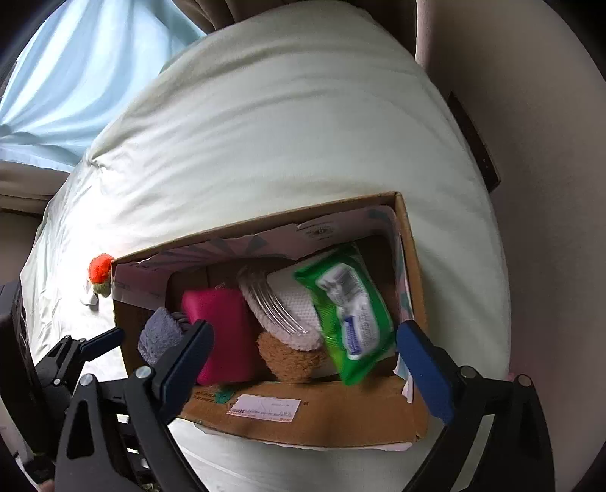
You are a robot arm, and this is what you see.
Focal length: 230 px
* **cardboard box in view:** Yes
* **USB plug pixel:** Not in this picture
